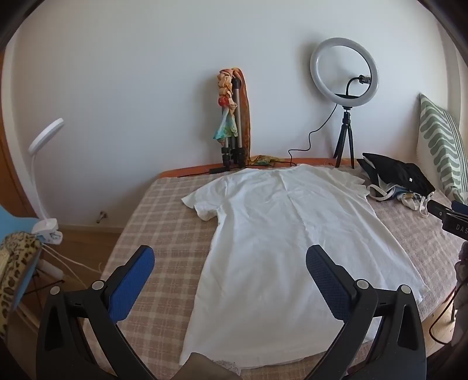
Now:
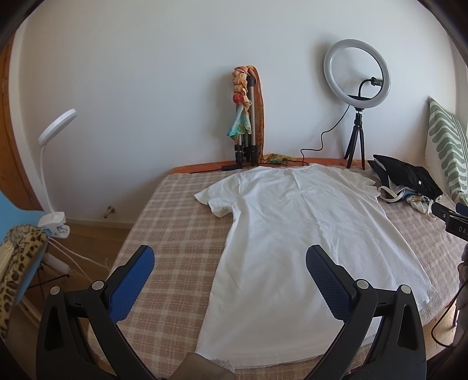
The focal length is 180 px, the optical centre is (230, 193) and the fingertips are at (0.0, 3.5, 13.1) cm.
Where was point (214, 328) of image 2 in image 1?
[199, 330]
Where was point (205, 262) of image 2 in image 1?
[191, 265]
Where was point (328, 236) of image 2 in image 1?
[314, 237]
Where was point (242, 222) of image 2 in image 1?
[227, 225]
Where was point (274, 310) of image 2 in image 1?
[259, 312]
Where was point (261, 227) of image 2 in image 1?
[246, 230]
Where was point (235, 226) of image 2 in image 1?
[220, 230]
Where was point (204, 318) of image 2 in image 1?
[190, 320]
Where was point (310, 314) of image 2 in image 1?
[296, 316]
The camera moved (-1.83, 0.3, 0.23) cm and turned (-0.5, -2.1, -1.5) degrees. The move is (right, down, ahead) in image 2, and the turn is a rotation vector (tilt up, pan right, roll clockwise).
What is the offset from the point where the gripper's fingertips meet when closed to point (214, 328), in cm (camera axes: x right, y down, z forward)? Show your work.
Same point in image 1: (199, 330)
Lens distortion: too large to triangulate
Estimated depth: about 19.9 cm
Right of the camera: about -2.3 cm
Down from the camera: about 18.9 cm
Offset = (right, down, depth) - fingertips = (-2.3, 18.9, 19.9) - (0.0, 3.5, 13.1) = (-2.3, 15.4, 6.8) cm
Between the fingers? no
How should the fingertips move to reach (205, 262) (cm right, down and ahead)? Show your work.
Same point in image 1: (191, 265)
Lens distortion: small
Without the rotation = (191, 265) rotated by (0.5, 2.1, 1.5) degrees = (196, 262)
Disparity in x = 196 - 205 = -9 px, too small to triangulate
Estimated depth: about 30.2 cm
Right of the camera: about -4.5 cm
Down from the camera: about 12.4 cm
Offset = (right, down, depth) - fingertips = (-4.5, 12.4, 30.2) - (0.0, 3.5, 13.1) = (-4.5, 8.9, 17.1) cm
Between the fingers? no
